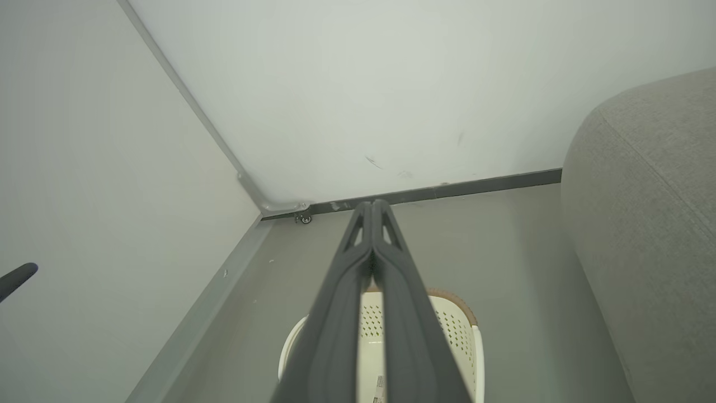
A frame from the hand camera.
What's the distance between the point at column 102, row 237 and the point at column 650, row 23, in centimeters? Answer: 129.2 cm
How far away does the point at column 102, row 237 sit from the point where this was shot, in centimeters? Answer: 66.6 cm
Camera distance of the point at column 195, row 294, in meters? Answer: 0.865 m
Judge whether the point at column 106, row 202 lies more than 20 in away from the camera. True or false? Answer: True
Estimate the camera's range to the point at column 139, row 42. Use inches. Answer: 31.2 in
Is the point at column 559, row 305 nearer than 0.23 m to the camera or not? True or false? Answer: False
